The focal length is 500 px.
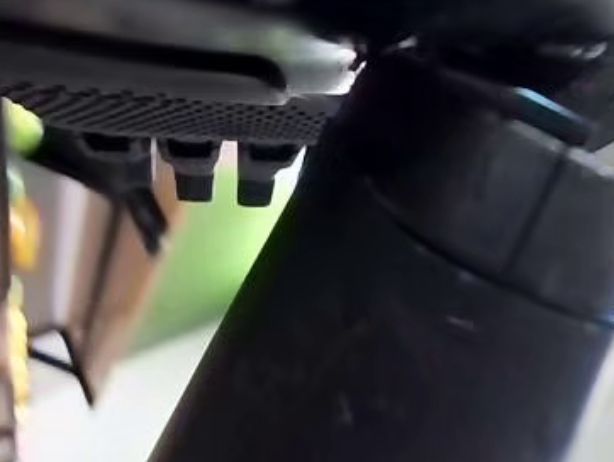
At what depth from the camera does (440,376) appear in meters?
0.055

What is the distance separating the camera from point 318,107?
84 millimetres

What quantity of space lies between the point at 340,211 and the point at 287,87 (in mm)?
16

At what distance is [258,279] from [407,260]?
19 millimetres

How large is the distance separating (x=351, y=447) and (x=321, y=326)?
0.043 ft

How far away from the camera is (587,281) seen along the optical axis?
0.183ft

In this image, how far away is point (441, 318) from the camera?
0.055 metres

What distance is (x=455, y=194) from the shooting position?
0.055 metres

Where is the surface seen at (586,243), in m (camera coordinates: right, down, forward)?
(0.028, 0.001, 0.056)

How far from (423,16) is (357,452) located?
0.045 metres

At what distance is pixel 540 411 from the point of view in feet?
0.185

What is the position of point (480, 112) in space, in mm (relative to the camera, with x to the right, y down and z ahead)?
(18, -12, 55)

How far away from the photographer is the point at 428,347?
0.055 meters

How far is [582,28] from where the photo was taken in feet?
0.184

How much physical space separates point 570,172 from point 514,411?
1.01 inches

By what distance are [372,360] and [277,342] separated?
11 millimetres

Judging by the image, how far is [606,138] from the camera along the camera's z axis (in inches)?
2.48

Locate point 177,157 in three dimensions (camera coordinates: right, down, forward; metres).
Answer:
(-0.035, -0.020, 0.135)
